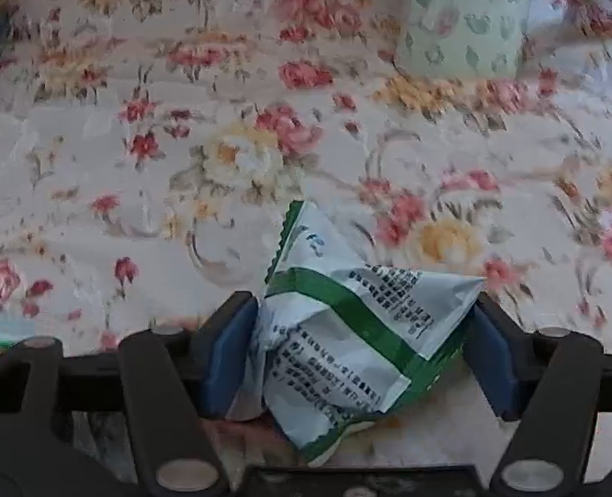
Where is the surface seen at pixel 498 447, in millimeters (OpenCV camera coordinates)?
(47, 52, 140)

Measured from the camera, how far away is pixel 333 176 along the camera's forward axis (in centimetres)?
21.2

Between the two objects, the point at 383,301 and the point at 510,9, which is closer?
the point at 383,301

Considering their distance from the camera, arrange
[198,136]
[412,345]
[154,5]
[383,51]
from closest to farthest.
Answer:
1. [412,345]
2. [198,136]
3. [383,51]
4. [154,5]

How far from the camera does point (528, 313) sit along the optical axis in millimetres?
167

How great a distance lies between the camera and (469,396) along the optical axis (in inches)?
5.92

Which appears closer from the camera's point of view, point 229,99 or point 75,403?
point 75,403

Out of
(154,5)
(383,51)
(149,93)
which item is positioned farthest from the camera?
(154,5)

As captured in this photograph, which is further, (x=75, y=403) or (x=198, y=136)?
(x=198, y=136)

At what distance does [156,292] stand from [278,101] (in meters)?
0.104

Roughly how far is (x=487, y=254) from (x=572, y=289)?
0.030 metres

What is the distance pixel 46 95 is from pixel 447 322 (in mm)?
235

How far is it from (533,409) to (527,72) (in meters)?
0.229

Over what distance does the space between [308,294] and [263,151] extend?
0.112 m

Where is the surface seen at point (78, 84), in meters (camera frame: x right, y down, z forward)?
(-0.115, -0.078, 0.271)

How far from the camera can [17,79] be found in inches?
10.98

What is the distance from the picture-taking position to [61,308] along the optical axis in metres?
0.177

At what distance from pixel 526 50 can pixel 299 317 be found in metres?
0.213

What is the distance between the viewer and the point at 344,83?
9.92 inches

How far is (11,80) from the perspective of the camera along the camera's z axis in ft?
0.910

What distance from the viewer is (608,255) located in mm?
179

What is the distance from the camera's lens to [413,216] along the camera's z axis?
0.645 feet

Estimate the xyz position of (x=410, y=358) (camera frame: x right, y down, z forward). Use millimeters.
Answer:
(21, 23, 120)
